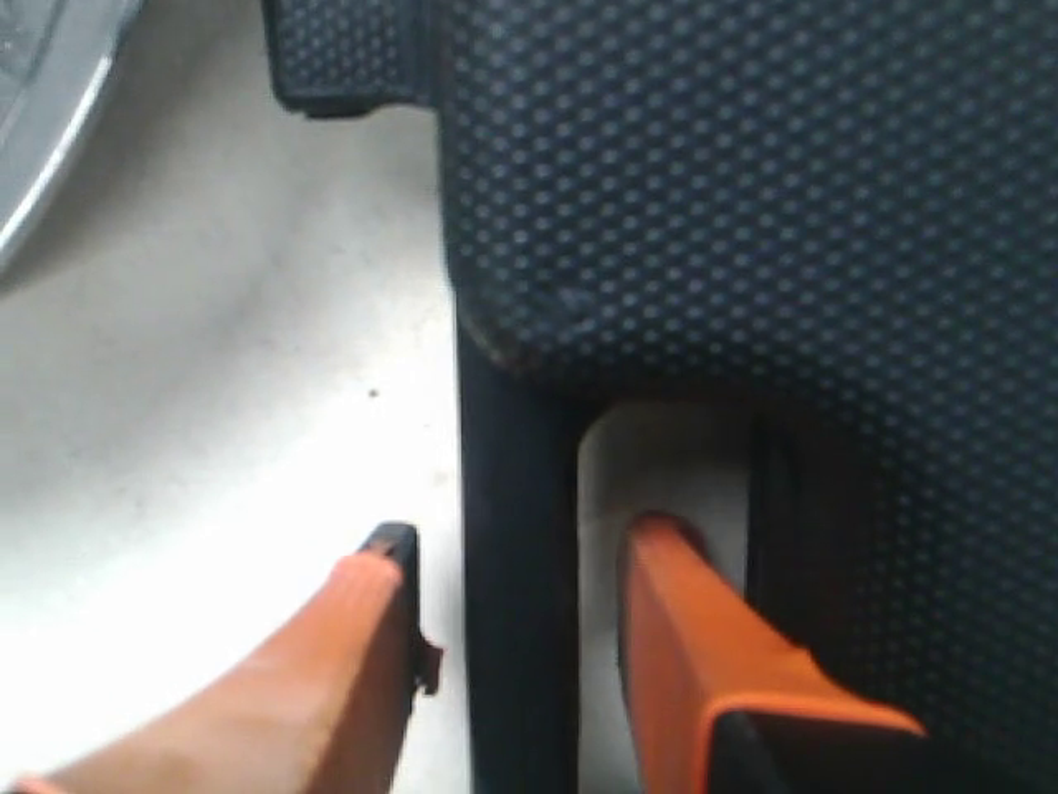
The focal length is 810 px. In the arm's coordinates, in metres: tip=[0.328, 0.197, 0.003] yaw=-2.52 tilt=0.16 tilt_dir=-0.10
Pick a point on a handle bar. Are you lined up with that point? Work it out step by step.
Handle bar: at (516, 660)
Where the gripper would land: (522, 580)
Error right in the image ≈ 0.001 m
Error up in the image ≈ -0.006 m
Image right, in the arm's axes = (cos(yaw), sin(yaw)) = (cos(-2.52), sin(-2.52)) = (-0.813, -0.582)
Image up, in the arm's axes = (-sin(yaw), cos(yaw)) = (0.582, -0.813)
Move = error right × image right + error up × image up = 0.001 × (-0.813, -0.582) + (-0.006) × (0.582, -0.813) = (-0.004, 0.004) m
New position = tip + move = (0.328, 0.197) + (-0.004, 0.004) = (0.324, 0.201) m
Distance to move = √((-0.004)² + 0.004²) = 0.006 m
Lined up (within 0.02 m)? 0.006 < 0.02, so yes
